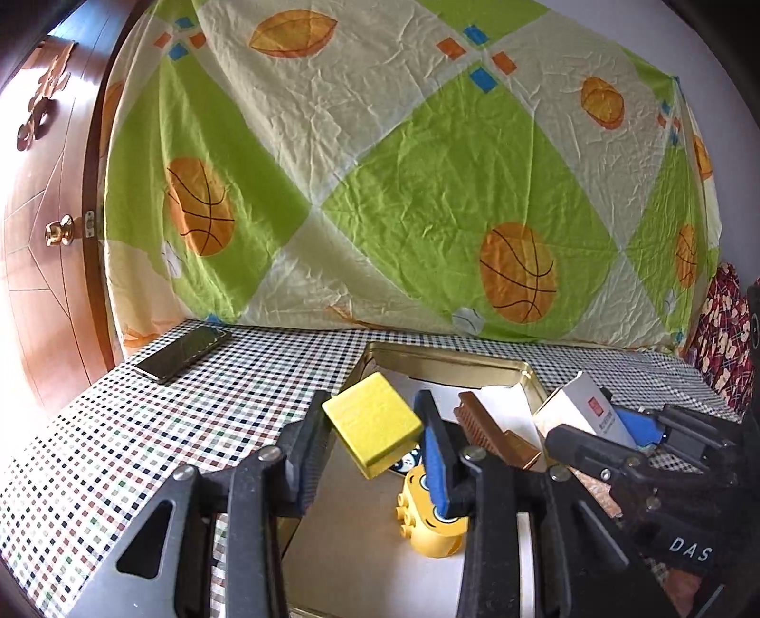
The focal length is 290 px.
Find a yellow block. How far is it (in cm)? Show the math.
Pixel: (370, 417)
Endpoints: (344, 443), (405, 403)
Apparent size = sqrt((405 - 344)**2 + (443 - 403)**2) = 73 px
Actual size ~ 2.5 cm
Distance from the camera = focal length * actual size / apparent size = 290 * 2.5 / 73 = 9.9 cm
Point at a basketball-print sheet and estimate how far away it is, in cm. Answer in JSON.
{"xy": [481, 168], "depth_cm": 35.0}
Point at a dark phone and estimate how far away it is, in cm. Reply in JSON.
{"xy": [165, 363], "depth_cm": 31.5}
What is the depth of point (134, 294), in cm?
41.1
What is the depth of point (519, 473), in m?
0.070
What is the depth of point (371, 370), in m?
0.334
